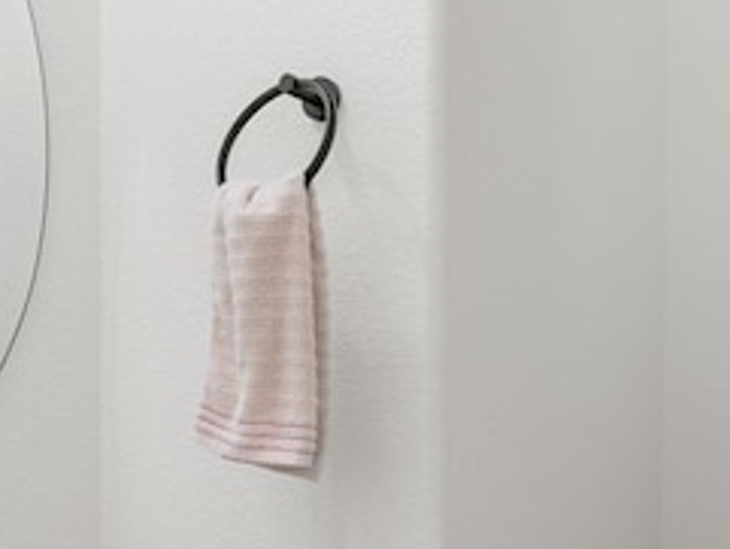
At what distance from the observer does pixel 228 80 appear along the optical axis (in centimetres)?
111

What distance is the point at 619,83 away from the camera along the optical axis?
1407 millimetres

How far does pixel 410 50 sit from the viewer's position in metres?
0.96

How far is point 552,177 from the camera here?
3.86 feet

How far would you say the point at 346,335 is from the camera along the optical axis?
3.26 feet

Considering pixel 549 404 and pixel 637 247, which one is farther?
pixel 637 247

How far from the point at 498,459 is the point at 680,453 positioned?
691 mm

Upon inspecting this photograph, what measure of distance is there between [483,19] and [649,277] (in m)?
0.69

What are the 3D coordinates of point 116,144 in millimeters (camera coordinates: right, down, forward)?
(-329, -168, 1223)

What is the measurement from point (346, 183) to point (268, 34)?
0.71 feet

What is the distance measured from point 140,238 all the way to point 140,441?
0.27 metres

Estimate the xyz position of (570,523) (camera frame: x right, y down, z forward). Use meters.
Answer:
(0.29, 0.35, 1.19)

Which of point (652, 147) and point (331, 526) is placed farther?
point (652, 147)

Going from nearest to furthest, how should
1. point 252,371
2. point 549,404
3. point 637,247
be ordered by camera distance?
point 252,371, point 549,404, point 637,247

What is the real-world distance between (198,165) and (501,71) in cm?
39

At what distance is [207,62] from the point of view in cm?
113

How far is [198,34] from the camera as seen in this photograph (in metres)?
1.15

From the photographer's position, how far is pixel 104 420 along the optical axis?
1.19 meters

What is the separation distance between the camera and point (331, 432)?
0.99 meters

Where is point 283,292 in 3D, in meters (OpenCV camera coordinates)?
(-0.08, 0.02, 0.92)

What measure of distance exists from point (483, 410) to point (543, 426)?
0.57 feet

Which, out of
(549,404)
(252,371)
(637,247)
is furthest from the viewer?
(637,247)
